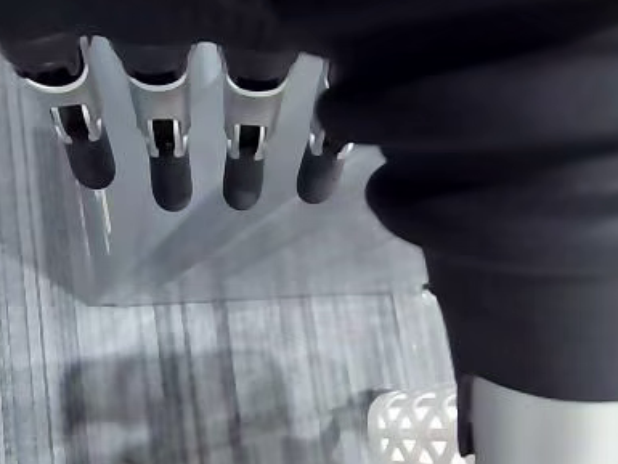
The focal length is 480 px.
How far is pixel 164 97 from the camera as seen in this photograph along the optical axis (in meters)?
0.135

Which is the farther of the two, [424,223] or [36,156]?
[36,156]

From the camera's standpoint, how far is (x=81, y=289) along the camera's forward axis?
54.5 cm

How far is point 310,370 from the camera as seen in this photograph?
2.170ft

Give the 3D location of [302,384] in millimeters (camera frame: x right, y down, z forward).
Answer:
(-10, 209, 650)

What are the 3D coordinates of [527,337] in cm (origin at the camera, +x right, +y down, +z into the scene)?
(3.3, 1.6, 7.5)

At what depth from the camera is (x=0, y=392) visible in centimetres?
48.1

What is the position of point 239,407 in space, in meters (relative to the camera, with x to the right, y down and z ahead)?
(-0.089, 0.225, 0.600)

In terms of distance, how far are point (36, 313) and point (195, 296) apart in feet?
0.584

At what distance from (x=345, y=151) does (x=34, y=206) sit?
506 mm

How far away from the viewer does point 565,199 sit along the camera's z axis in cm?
6.4

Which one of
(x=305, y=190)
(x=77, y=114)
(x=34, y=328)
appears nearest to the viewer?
(x=77, y=114)

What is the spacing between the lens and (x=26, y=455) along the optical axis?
47.8 centimetres

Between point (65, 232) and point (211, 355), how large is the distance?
232 millimetres

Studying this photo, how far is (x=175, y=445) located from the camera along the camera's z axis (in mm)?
550

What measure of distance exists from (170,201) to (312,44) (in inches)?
4.99

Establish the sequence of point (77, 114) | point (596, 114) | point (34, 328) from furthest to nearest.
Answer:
point (34, 328)
point (77, 114)
point (596, 114)

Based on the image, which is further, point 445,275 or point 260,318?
point 260,318

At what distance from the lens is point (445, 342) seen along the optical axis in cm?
79.1

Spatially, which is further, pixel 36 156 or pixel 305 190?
pixel 36 156

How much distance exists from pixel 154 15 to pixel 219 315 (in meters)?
0.566

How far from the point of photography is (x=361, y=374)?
69.9cm

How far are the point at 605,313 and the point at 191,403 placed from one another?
1.876ft
